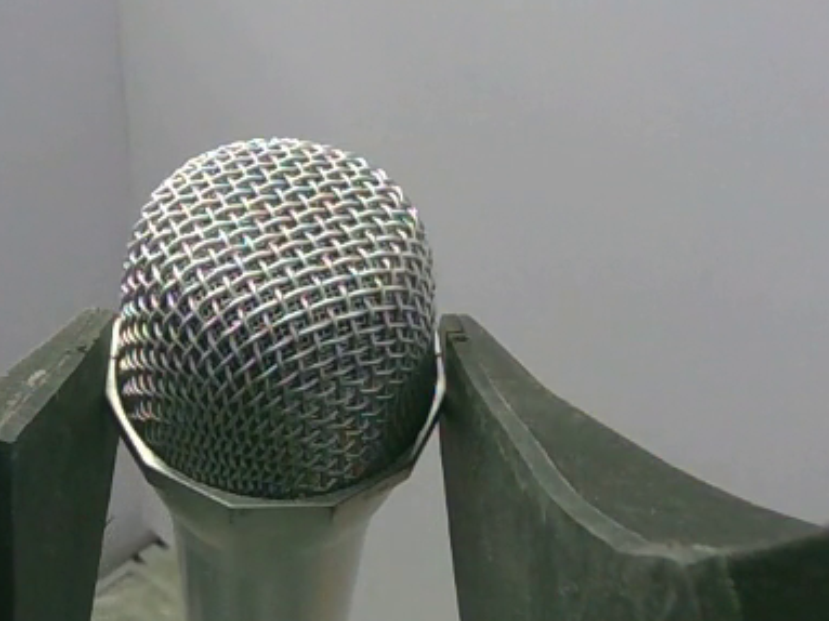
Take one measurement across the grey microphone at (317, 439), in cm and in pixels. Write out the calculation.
Physical size ≈ 4.1 cm
Opposite edges: (124, 439), (427, 439)
Size in pixels = 427 − 124 = 303 px
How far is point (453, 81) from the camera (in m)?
0.60
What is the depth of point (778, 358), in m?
0.50
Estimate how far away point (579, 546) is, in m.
0.07
